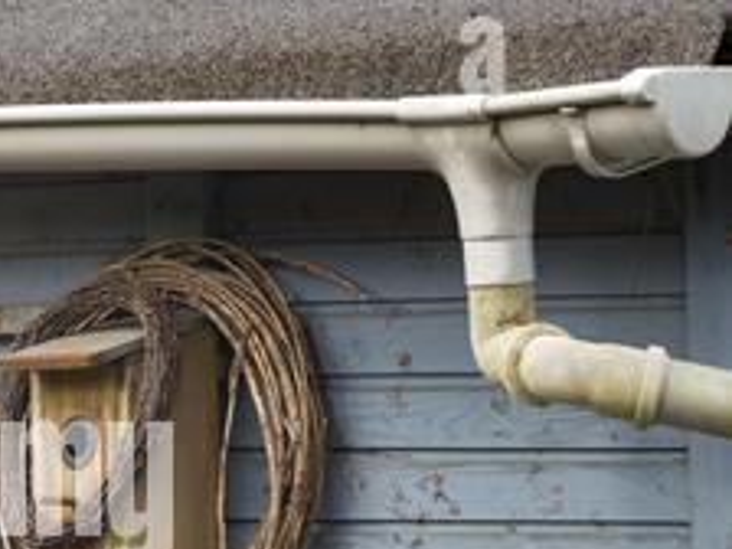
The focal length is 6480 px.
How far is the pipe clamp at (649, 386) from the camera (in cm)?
999.2
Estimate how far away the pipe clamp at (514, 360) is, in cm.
1031.2
